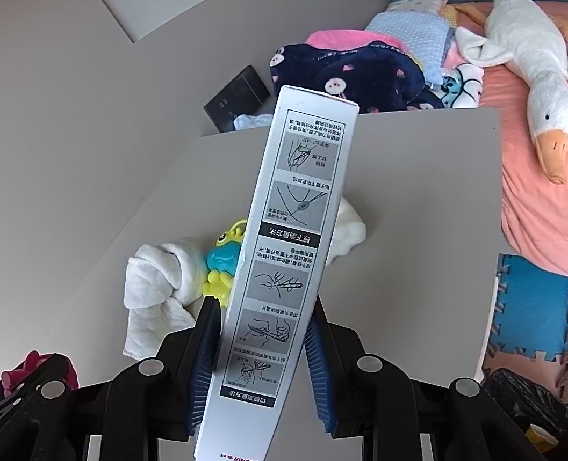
Operator: depth check: the spot at pixel (x=462, y=50) vs the spot at pixel (x=309, y=170), which is farther
Robot: spot at pixel (x=462, y=50)
Operator: Depth of the spot at pixel (x=488, y=8) from the viewer, in cm? Leave out the unit.
Robot: 100.9
Operator: I'm wondering how far the spot at pixel (x=351, y=373) is from the spot at pixel (x=488, y=8). [cm] Leave out the unit.
Robot: 164.8
Operator: At what distance from the camera does the spot at pixel (x=407, y=13) appear, in cm? Leave out the unit.
Robot: 86.9
